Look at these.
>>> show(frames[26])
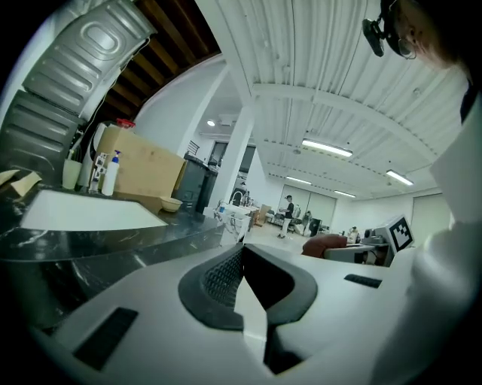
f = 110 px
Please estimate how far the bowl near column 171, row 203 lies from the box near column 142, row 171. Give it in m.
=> Approximately 0.32 m.
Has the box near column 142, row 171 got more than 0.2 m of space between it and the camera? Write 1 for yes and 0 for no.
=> 1
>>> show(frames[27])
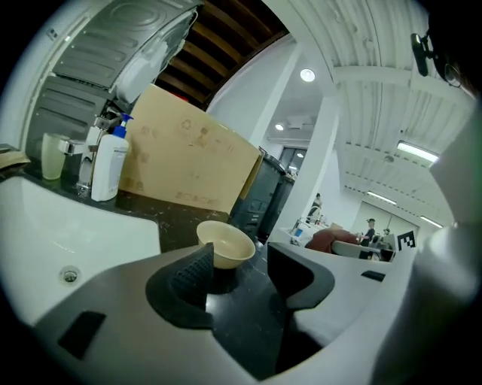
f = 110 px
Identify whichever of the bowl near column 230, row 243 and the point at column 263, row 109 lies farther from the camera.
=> That would be the point at column 263, row 109.
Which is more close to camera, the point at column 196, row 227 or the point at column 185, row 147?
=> The point at column 196, row 227, I think.
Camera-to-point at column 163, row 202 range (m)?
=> I'd say 0.33 m.
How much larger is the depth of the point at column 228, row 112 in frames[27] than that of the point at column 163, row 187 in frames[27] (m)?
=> Approximately 0.75 m.
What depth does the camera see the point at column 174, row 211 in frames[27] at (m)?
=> I'd say 0.31 m.
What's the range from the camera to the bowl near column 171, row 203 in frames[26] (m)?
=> Somewhere near 0.49 m.
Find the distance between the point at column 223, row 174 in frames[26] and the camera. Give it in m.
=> 1.76 m or so.
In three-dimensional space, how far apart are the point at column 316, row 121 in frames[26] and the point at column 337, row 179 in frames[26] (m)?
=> They're about 3.11 m apart.
